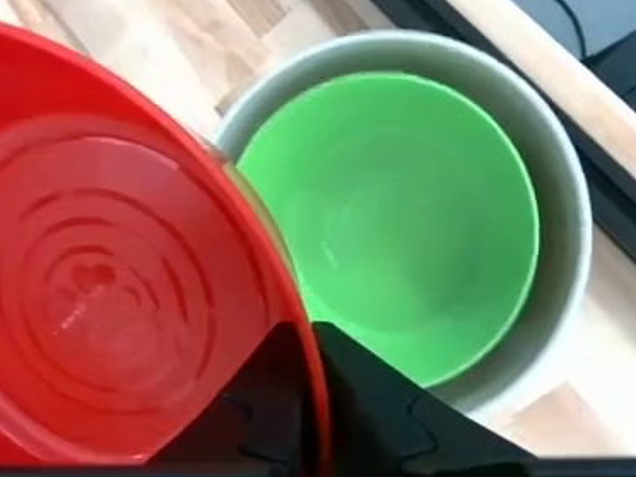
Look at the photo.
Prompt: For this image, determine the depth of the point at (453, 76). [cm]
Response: about 20.7 cm

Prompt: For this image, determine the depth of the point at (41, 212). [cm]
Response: about 12.7 cm

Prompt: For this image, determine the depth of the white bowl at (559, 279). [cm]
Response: about 19.0 cm

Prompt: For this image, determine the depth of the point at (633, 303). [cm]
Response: about 25.0 cm

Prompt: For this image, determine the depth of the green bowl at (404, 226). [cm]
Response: about 25.5 cm

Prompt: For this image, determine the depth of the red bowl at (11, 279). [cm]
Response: about 13.2 cm

